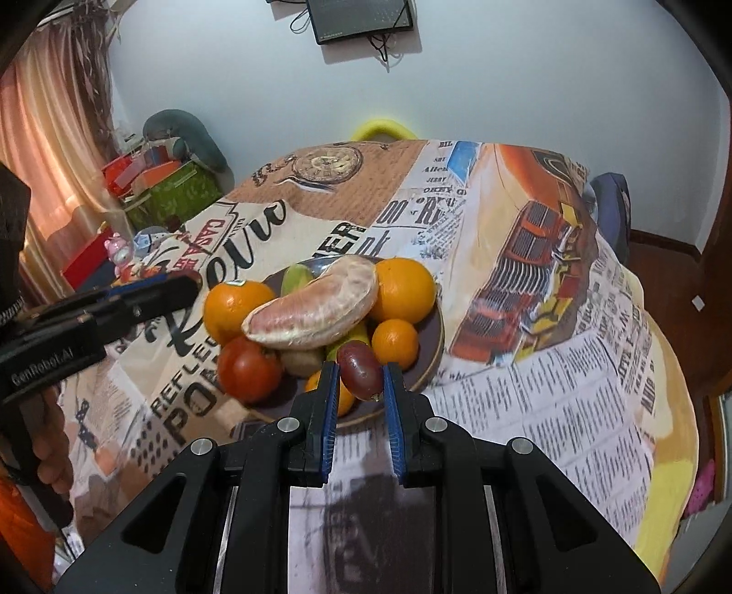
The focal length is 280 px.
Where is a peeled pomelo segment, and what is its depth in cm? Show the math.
Location: (314, 316)
Edge pixels: (262, 344), (376, 276)
Span in the image = √((376 - 262)² + (344 - 276)²) = 133 px
Physical span ≈ 9.3 cm
Distance from the camera = focal length × physical span / span in the image = 280 × 9.3 / 133 = 19.6 cm
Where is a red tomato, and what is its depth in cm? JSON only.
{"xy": [250, 370], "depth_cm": 17.5}
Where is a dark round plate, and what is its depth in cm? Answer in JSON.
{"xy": [430, 328], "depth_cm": 22.4}
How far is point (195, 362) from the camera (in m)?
0.25
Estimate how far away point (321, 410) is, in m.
0.09
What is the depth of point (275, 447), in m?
0.07
